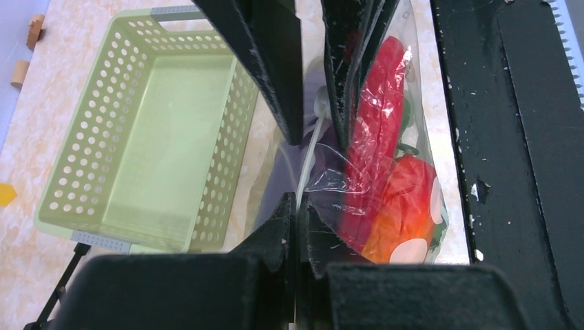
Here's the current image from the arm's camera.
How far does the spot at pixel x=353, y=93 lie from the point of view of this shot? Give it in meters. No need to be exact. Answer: The distance between the lens and the spot at pixel x=353, y=93 is 0.12 meters.
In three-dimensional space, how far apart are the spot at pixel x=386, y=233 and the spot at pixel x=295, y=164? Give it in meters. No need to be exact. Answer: The estimated distance from the spot at pixel x=295, y=164 to the spot at pixel x=386, y=233 is 0.06 meters.
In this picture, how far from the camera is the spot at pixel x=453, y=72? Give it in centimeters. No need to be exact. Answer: The depth of the spot at pixel x=453, y=72 is 34 centimeters.
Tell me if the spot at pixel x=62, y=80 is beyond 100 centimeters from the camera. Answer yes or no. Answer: no
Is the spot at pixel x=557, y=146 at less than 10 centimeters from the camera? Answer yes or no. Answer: no
